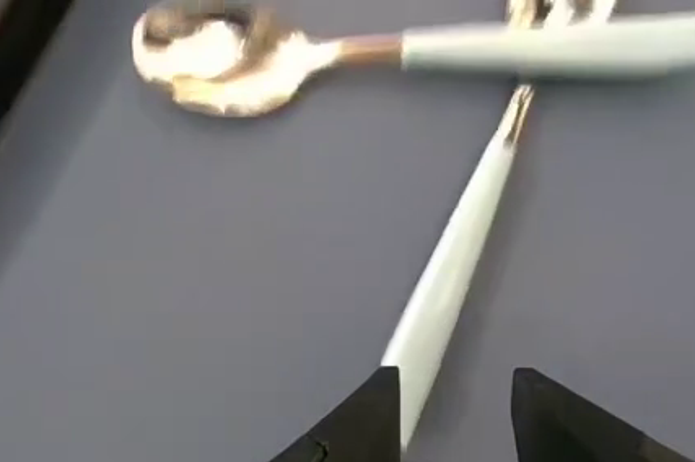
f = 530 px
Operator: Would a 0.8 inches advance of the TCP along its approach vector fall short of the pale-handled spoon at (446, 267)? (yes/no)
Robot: Yes
